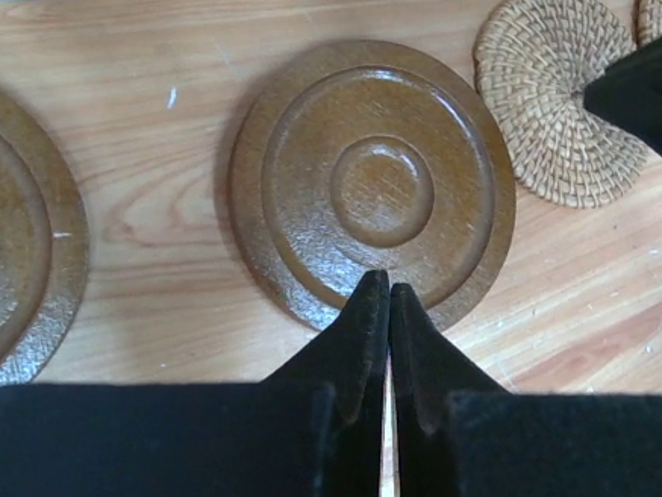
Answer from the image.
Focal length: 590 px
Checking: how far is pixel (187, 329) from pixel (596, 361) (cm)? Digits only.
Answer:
17
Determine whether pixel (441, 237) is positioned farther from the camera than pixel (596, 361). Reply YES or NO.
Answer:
NO.
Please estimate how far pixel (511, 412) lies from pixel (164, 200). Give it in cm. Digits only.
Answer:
18
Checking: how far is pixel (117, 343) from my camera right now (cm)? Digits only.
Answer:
19
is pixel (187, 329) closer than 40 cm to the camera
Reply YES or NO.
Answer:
YES.
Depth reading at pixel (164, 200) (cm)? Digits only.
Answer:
20
